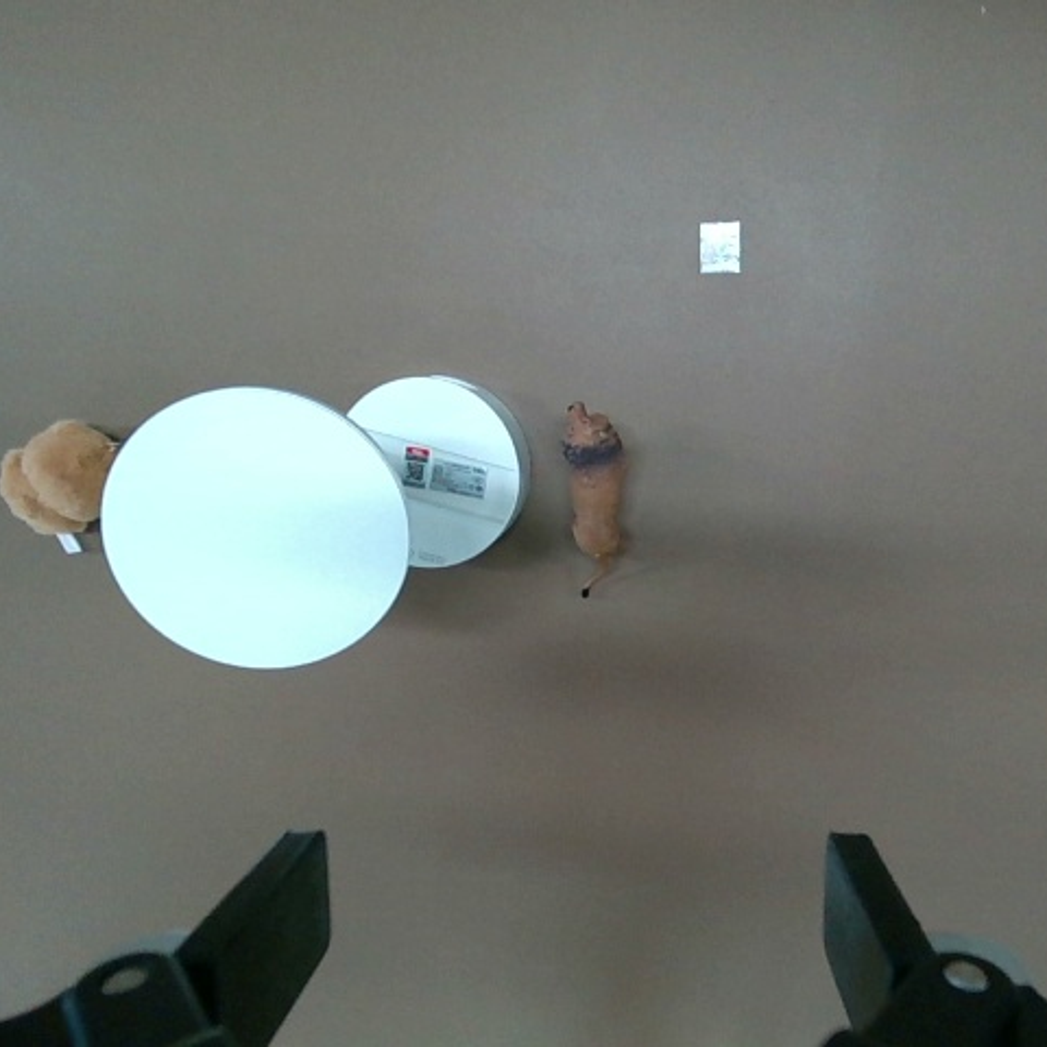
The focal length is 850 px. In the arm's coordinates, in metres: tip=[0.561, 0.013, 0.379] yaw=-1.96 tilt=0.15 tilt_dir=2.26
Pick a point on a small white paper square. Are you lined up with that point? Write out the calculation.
Small white paper square: at (720, 238)
Spot straight below the gripper: (659, 497)
Gap right in the image ≈ 0.038 m
Gap up in the image ≈ 0.157 m
Image right, in the arm's axes = (cos(yaw), sin(yaw)) = (cos(-1.96), sin(-1.96)) = (-0.379, -0.925)
Image up, in the arm's axes = (-sin(yaw), cos(yaw)) = (0.925, -0.379)
Move = gap right * image right + gap up * image up = 0.038 * (-0.379, -0.925) + 0.157 * (0.925, -0.379) = (0.131, -0.095) m
Goal = tip + move = (0.561, 0.013) + (0.131, -0.095) = (0.692, -0.082) m
Length of the move = sqrt(0.131^2 + (-0.095)^2) = 0.162 m
Lined up (within 0.02 m)? 0.162 >= 0.02, so no
